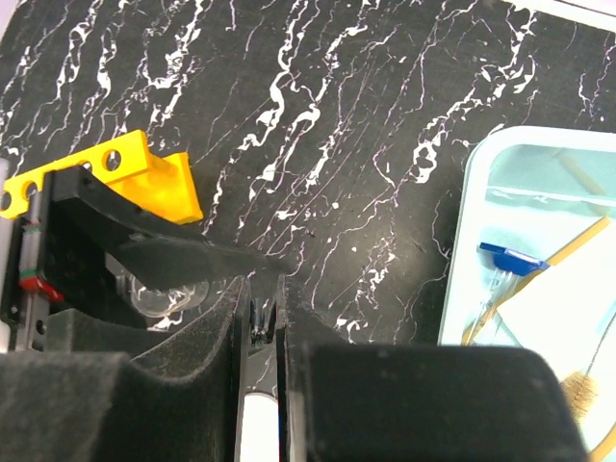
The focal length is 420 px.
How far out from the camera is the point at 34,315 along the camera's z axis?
0.16 meters

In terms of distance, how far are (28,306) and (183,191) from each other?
297 millimetres

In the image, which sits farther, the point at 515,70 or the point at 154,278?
the point at 515,70

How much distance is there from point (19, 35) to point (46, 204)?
50.2cm

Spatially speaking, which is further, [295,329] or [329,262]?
[329,262]

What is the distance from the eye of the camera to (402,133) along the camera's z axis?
428 millimetres

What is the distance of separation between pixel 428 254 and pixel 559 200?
11.9 cm

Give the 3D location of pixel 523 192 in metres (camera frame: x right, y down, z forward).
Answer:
(0.184, -0.033, 0.367)

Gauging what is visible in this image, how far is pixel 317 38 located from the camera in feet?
1.49

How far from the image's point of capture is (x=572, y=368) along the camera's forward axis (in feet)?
1.23

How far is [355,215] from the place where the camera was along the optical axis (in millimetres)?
428

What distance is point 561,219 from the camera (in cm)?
38.9

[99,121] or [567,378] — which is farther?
[99,121]

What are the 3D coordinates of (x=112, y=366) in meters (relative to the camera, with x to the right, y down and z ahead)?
(-0.015, 0.011, 0.032)

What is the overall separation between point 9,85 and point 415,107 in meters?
0.51

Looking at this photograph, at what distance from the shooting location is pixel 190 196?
1.472 ft

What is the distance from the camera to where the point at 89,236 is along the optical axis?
0.20 meters

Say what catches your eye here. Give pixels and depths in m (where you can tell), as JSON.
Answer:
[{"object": "small brush", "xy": [584, 390], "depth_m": 0.368}, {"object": "blue-capped tube", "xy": [507, 261], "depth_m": 0.363}, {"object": "yellow rack", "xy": [137, 173]}]
